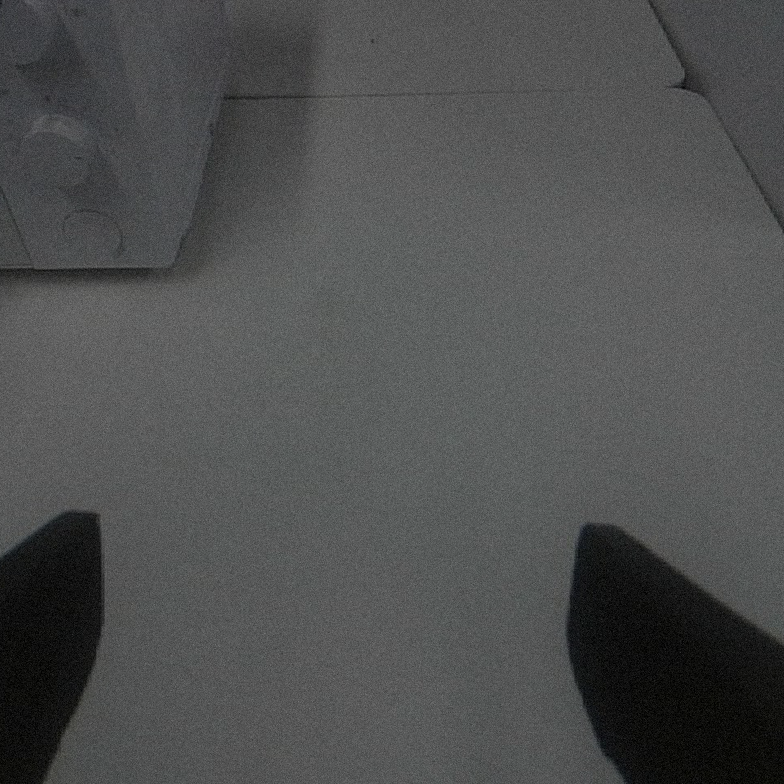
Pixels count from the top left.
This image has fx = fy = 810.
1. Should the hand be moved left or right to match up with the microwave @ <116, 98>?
left
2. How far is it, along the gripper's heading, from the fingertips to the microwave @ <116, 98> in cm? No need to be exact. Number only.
37
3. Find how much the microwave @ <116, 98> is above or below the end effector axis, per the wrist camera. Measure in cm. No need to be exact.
up by 5
